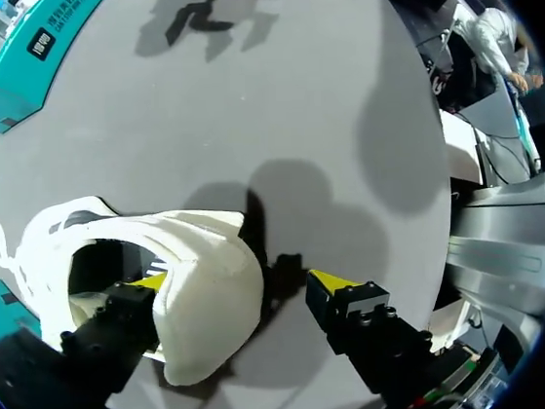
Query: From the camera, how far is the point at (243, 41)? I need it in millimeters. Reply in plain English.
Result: The point at (243, 41) is at a depth of 171 millimeters.
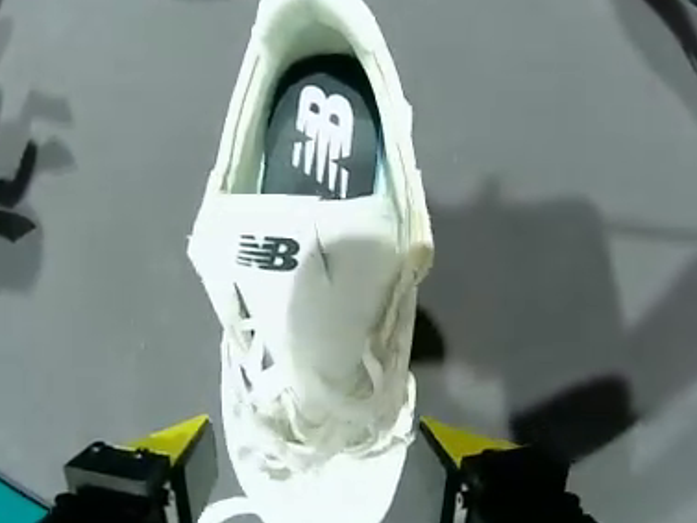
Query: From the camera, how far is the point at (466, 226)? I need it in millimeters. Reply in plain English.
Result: The point at (466, 226) is at a depth of 233 millimeters.
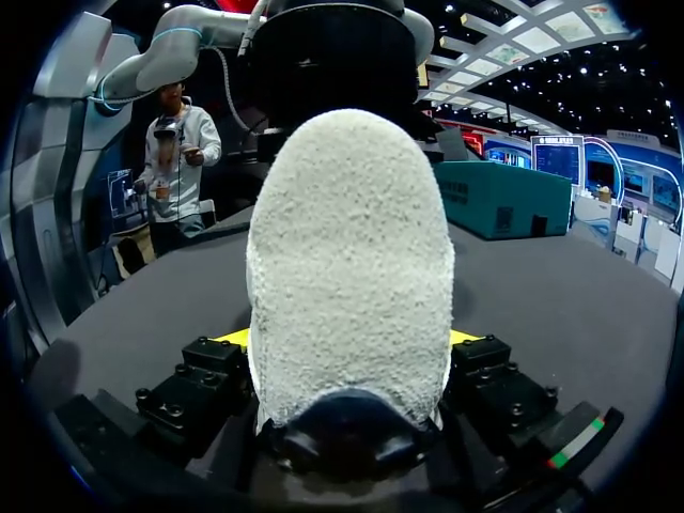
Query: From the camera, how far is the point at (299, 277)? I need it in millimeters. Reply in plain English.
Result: The point at (299, 277) is at a depth of 56 millimeters.
